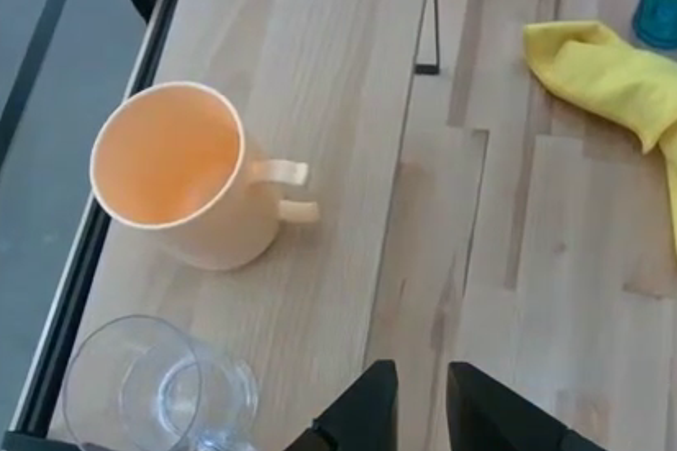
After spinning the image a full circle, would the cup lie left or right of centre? Left.
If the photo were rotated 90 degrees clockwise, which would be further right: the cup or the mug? The mug.
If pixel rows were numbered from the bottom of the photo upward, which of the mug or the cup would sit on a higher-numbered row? The mug.
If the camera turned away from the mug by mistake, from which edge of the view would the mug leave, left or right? Left.
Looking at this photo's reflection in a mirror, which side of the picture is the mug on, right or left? Right.
